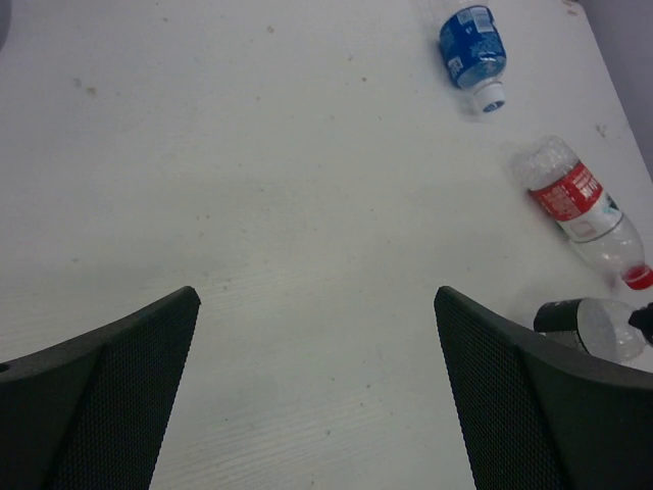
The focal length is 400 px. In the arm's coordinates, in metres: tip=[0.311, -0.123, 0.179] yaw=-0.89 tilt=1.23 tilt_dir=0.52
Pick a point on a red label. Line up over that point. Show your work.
Red label: pixel (576, 199)
Going straight down, the gripper lands at: (223, 353)
Gap right in the picture ≈ 0.374 m
Gap up in the picture ≈ 0.182 m
Picture right, in the arm's axes = (cos(yaw), sin(yaw)) = (cos(-0.89), sin(-0.89)) = (0.629, -0.777)
Picture up, in the arm's axes = (-sin(yaw), cos(yaw)) = (0.777, 0.629)
Move = gap right × picture right + gap up × picture up = 0.374 × (0.629, -0.777) + 0.182 × (0.777, 0.629) = (0.377, -0.176) m
Target = tip + move = (0.311, -0.123) + (0.377, -0.176) = (0.688, -0.299) m
Length of the move = √(0.377² + (-0.176)²) = 0.416 m
Lined up already (within 0.02 m)? 0.416 ≥ 0.02, so no
